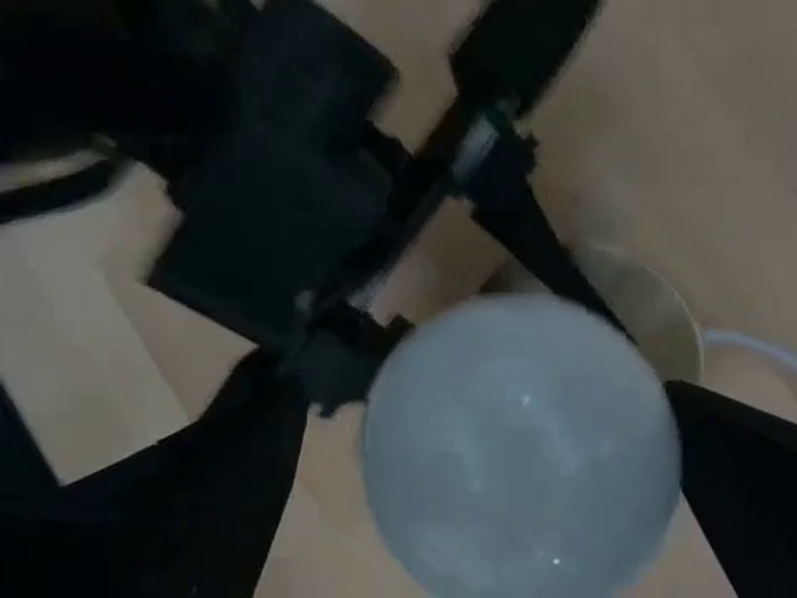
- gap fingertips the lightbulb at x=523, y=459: 2 cm
